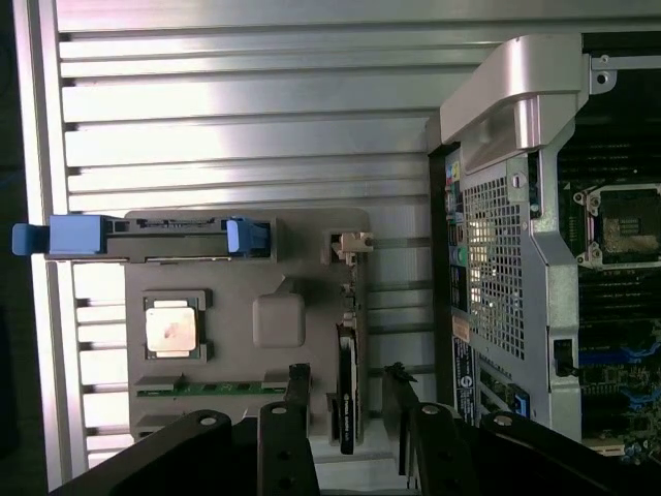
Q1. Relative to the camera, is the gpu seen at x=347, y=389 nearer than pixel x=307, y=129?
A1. Yep.

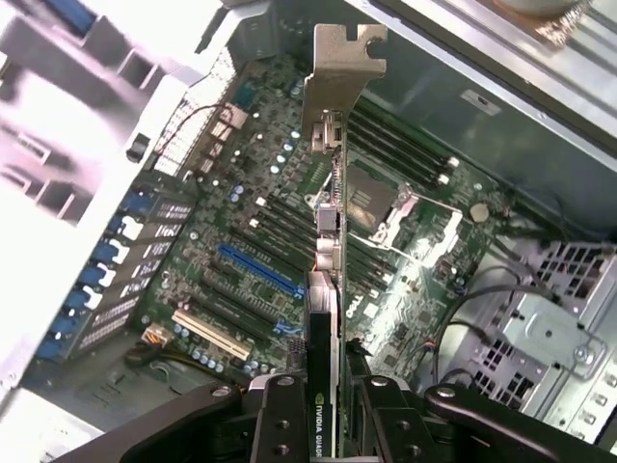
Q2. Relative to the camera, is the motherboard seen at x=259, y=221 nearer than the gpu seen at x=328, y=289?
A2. Nope.

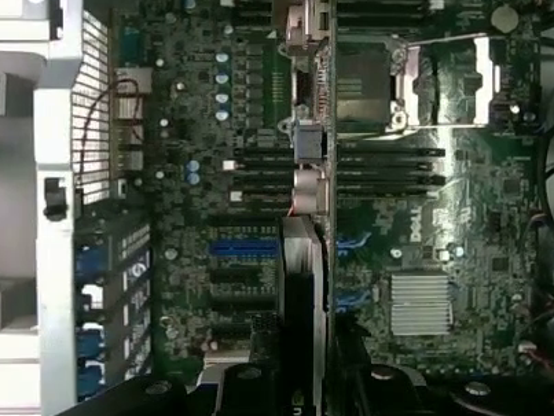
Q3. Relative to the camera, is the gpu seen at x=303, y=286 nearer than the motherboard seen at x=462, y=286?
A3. Yep.

